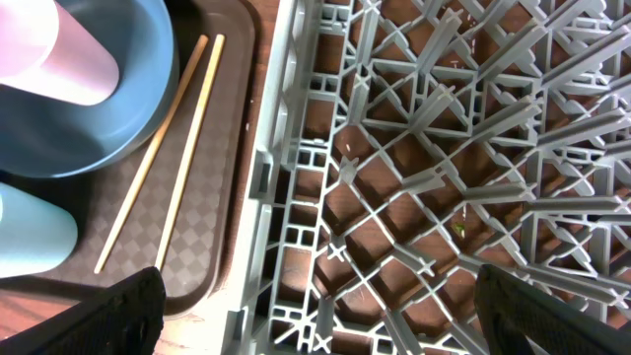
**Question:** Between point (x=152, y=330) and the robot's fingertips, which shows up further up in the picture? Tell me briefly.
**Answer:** In the picture, the robot's fingertips appear further up.

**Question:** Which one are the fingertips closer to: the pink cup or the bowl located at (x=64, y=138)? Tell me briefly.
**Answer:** The pink cup is nearer.

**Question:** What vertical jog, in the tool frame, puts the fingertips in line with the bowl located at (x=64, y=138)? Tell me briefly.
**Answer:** Go 22 mm down.

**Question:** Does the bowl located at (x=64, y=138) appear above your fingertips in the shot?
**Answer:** Yes.

